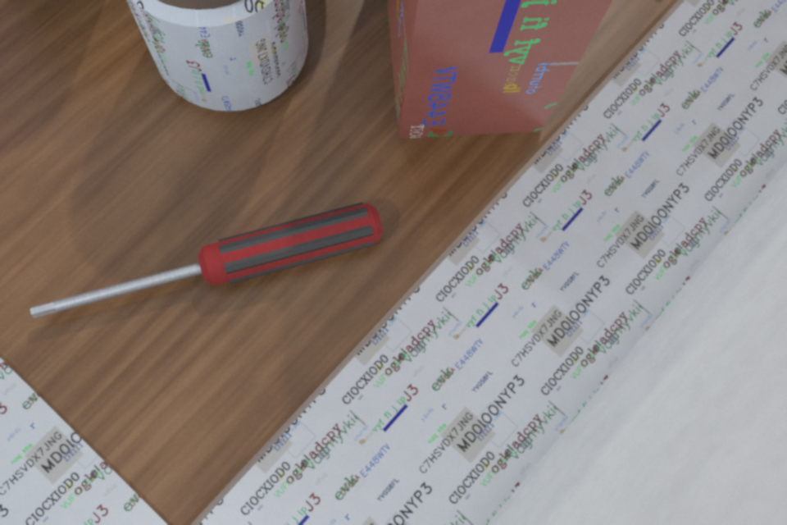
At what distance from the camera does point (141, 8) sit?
309 millimetres

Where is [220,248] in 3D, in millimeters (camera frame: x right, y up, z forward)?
(-73, 6, 347)

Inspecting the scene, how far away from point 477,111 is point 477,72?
0.037 meters

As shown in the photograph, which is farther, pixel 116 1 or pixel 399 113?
pixel 116 1

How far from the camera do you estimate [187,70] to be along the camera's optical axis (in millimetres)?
344

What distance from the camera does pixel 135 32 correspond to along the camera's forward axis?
1.286ft

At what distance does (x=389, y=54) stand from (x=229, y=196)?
0.340 ft

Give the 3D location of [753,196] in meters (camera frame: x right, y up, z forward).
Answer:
(0.569, 0.104, 1.294)

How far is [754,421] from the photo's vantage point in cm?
56.7

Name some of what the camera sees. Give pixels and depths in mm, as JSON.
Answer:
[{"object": "screwdriver", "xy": [255, 253], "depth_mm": 348}]

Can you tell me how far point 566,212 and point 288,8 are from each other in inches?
38.99

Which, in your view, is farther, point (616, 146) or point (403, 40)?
point (616, 146)

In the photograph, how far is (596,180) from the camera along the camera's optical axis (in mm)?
1287

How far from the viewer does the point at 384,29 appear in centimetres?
39.9

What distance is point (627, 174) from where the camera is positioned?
50.88 inches

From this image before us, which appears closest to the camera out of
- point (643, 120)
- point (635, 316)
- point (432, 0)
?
point (432, 0)

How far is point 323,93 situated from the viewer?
1.276 feet

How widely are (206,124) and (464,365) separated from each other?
2.845ft
